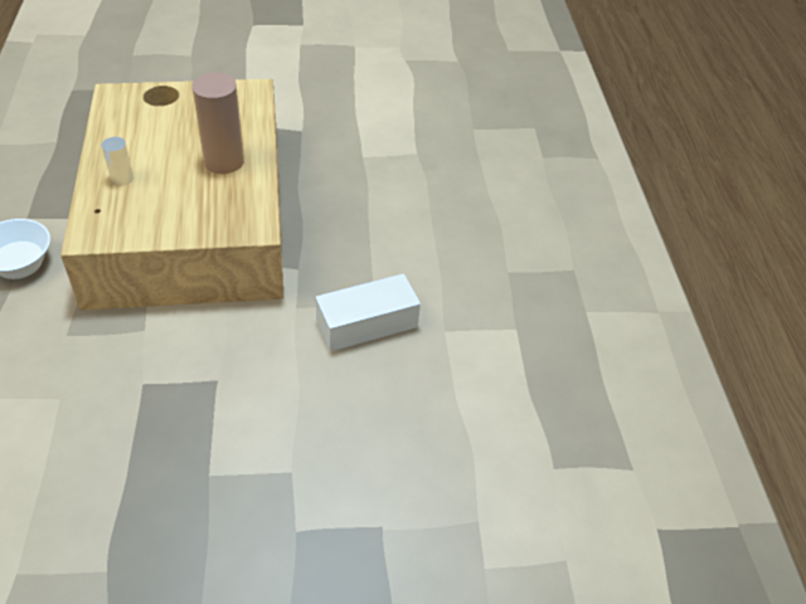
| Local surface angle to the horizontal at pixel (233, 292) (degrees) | 90 deg |
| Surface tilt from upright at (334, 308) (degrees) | 90 deg |
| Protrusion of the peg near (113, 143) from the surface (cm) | 3.0 centimeters |
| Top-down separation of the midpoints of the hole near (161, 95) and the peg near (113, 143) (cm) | 10.1 centimeters |
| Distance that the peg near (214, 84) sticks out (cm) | 6.4 centimeters |
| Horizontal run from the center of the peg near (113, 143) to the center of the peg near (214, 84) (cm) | 7.2 centimeters |
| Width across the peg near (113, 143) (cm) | 1.6 centimeters |
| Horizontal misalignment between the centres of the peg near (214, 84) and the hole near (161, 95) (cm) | 9.8 centimeters |
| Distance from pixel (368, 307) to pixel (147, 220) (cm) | 15.8 centimeters |
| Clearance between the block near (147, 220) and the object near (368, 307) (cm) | 3.1 centimeters |
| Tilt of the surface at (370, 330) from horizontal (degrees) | 90 deg |
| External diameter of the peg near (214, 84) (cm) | 2.9 centimeters |
